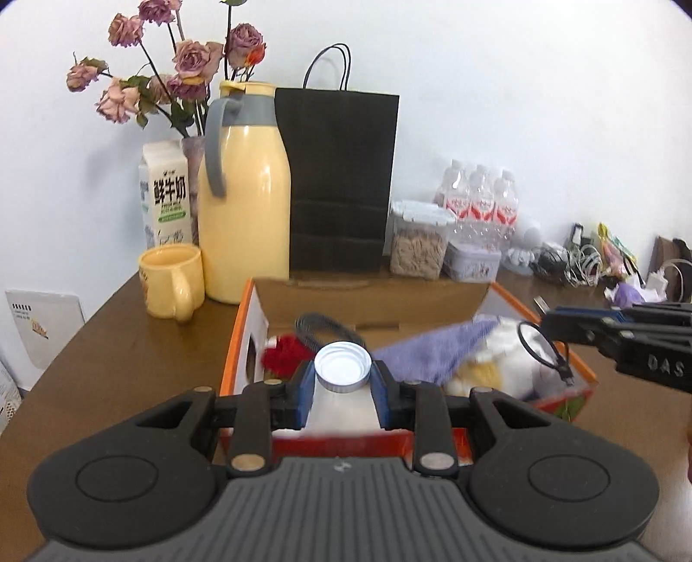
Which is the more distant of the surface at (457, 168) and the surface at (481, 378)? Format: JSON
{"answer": "surface at (457, 168)"}
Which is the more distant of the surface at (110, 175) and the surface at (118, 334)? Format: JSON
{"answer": "surface at (110, 175)"}
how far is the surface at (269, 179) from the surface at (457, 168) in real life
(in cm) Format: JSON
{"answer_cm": 41.3}
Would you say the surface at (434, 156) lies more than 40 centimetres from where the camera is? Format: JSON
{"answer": true}
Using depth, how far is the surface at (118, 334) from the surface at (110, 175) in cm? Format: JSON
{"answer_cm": 46.9}
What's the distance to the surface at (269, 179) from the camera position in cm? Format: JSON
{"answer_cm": 40.7}
